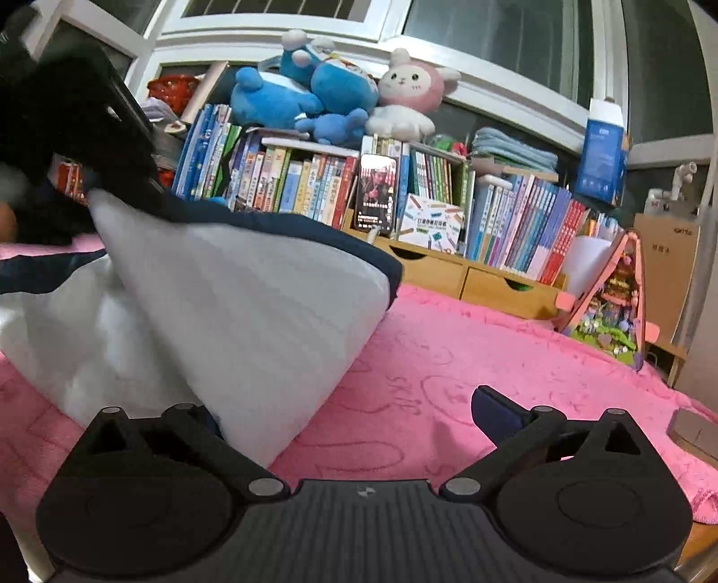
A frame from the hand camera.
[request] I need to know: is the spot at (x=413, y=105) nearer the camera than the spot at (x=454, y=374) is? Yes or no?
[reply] no
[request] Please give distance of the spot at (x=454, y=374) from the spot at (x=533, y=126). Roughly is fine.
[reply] 0.81 m
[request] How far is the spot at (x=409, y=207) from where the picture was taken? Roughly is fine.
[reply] 0.61 m
